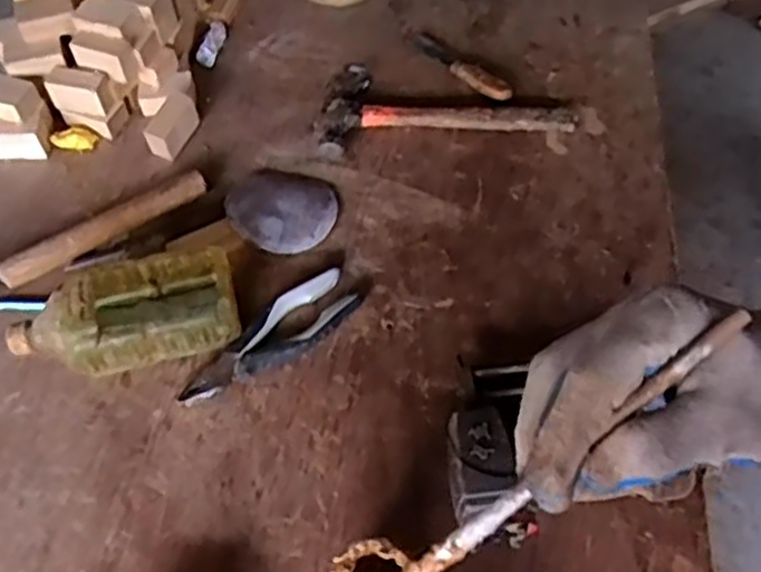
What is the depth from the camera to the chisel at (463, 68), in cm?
94.5
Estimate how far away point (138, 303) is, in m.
0.689
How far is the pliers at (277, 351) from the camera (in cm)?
73.8
